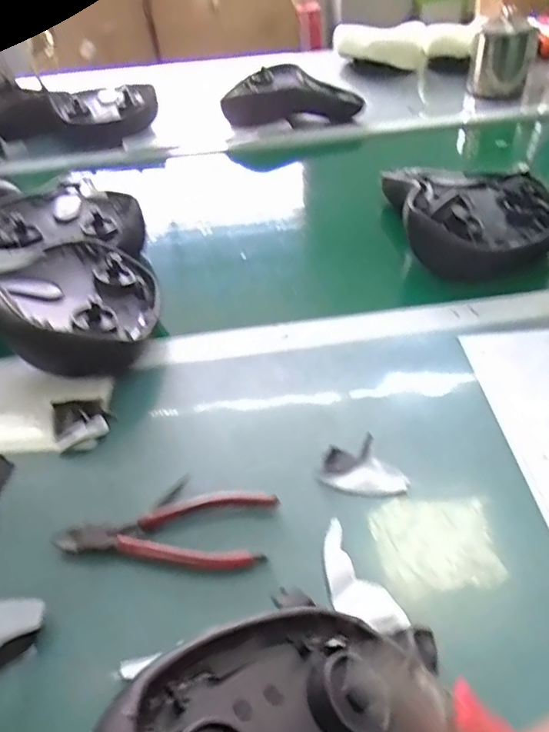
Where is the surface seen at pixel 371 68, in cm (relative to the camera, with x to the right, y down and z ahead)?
(22.2, -67.9, 133.1)

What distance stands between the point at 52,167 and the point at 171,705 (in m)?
0.968

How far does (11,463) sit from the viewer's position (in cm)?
49.3

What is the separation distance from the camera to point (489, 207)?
0.702m

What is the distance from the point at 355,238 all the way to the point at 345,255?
0.041 metres

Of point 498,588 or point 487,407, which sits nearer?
point 498,588

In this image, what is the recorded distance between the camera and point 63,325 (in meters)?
0.527

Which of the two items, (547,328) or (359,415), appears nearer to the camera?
(359,415)

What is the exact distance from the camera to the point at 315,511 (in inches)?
17.09

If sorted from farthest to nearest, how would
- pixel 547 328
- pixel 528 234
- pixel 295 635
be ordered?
1. pixel 528 234
2. pixel 547 328
3. pixel 295 635

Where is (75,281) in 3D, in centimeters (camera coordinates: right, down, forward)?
(-20.7, -8.8, 60.7)

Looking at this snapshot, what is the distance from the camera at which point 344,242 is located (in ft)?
3.781

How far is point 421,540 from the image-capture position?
41.8 cm

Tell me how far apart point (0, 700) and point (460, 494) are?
33.2cm

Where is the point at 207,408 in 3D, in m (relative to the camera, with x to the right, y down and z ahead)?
(-0.059, 0.038, 0.516)

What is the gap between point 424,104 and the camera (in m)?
1.348

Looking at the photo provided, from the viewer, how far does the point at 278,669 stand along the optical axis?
11.35 inches

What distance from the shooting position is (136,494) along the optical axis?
458 millimetres

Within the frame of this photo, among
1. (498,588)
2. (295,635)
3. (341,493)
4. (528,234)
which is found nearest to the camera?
(295,635)

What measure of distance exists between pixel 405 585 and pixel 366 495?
2.85 inches

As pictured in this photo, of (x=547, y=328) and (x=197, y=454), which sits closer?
(x=197, y=454)

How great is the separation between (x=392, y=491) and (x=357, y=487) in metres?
0.027

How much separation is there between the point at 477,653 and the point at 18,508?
35.0 centimetres
